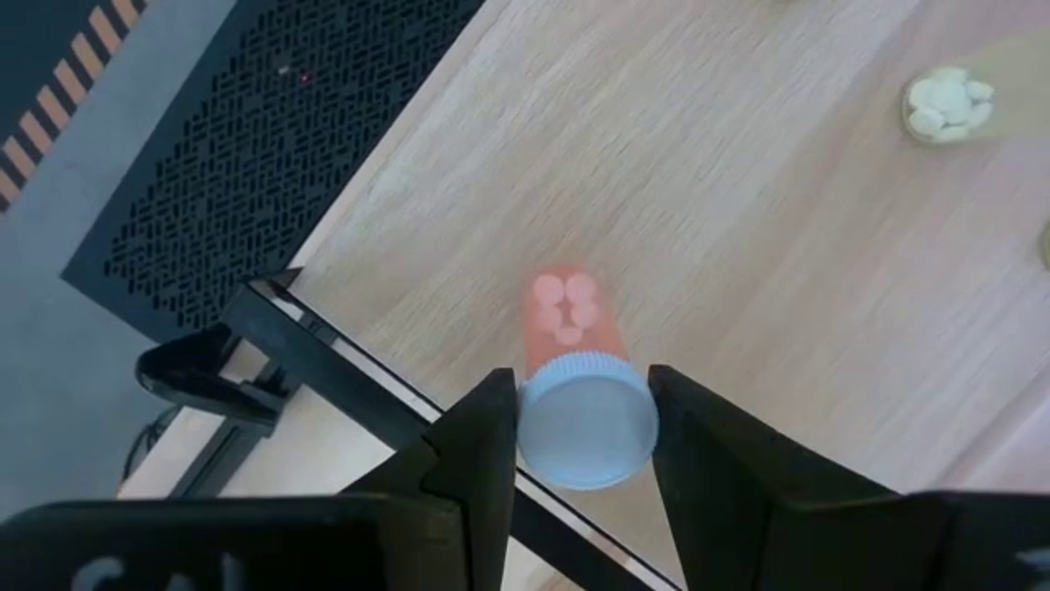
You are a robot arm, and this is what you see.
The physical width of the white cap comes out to 24 millimeters.
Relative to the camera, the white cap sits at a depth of 93 millimeters.
